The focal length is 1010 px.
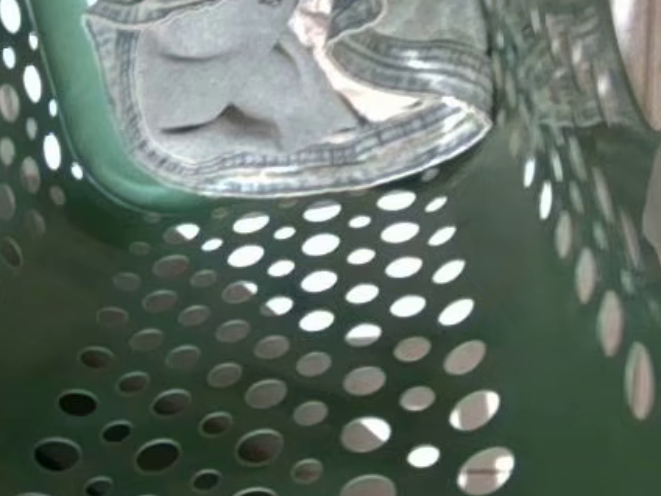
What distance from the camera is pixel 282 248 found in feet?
1.59

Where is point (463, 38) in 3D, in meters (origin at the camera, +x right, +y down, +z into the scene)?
(0.062, -0.102, 0.491)

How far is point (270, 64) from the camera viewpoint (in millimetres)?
505

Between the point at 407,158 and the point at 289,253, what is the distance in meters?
0.08

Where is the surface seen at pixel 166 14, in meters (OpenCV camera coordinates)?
(-0.084, -0.117, 0.491)

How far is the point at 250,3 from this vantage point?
0.49 meters

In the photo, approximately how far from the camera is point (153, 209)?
532mm

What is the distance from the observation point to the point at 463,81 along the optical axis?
0.50m

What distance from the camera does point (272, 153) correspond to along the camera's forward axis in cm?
52.1

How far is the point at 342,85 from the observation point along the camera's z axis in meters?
0.51

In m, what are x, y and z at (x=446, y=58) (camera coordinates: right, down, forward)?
(0.054, -0.093, 0.496)

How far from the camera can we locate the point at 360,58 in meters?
0.50

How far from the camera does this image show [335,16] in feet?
1.60
